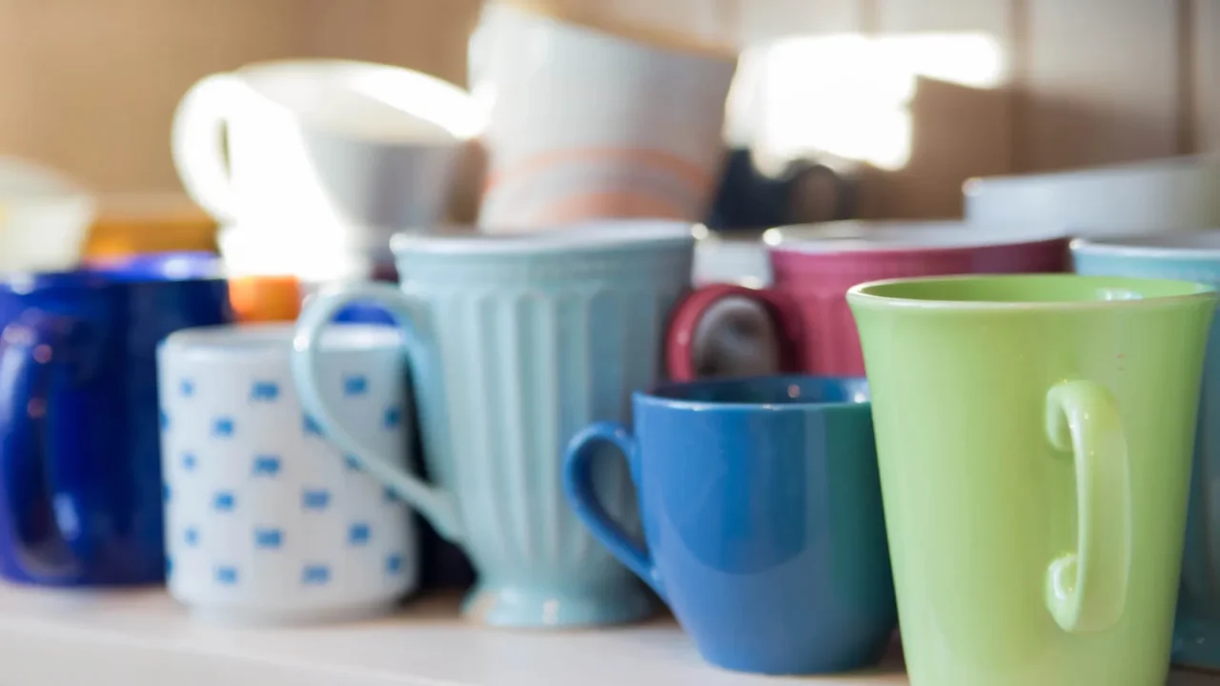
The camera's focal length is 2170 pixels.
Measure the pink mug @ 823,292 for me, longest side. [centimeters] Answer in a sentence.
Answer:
I'd guess 12.6 cm.
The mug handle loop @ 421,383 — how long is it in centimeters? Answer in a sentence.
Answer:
I'd say 8.7 cm.
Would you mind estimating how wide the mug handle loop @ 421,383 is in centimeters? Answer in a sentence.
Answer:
It measures about 4.1 cm.
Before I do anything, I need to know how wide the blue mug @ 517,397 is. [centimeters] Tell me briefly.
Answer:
Best guess: 10.7 cm.
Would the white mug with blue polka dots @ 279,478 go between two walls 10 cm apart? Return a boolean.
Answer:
true
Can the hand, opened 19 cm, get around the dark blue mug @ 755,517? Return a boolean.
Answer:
true
